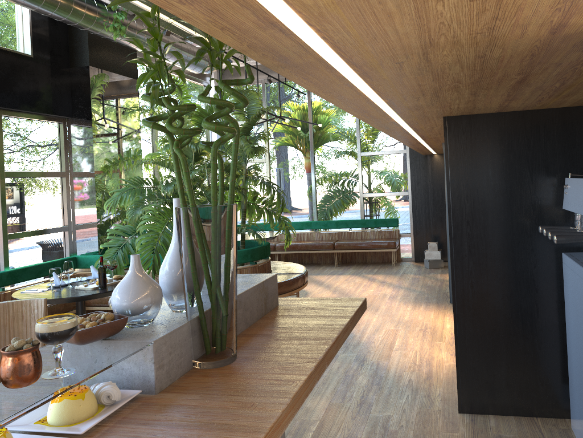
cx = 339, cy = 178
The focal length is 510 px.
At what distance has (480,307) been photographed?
11.2 ft

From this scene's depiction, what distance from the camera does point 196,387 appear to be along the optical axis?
147cm

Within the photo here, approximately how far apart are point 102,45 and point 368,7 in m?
6.62

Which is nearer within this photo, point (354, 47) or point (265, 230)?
point (354, 47)

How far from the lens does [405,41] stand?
1487 millimetres

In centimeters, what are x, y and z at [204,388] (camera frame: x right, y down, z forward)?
(-39, 61, 146)

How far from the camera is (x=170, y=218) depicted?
20.8 ft

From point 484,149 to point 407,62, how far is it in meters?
1.81

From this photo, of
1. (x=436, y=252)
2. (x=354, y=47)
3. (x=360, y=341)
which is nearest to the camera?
(x=354, y=47)

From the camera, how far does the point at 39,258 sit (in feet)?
20.1

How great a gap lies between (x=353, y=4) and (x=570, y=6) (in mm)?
545

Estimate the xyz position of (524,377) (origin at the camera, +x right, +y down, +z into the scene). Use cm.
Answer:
(122, 132, 335)

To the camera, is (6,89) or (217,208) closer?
(217,208)

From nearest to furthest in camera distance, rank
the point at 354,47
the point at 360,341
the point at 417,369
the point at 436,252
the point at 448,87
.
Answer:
the point at 354,47 → the point at 448,87 → the point at 417,369 → the point at 360,341 → the point at 436,252

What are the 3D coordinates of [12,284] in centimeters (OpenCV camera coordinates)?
(-372, 121, 575)

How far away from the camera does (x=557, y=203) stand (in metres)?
3.30

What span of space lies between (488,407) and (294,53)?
2.90 metres

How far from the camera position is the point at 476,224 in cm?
341

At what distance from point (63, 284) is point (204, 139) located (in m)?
5.74

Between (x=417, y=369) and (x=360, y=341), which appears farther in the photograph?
(x=360, y=341)

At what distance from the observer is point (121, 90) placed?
7.13 meters

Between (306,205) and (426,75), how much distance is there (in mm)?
8423

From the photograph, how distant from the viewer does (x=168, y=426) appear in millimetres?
1239
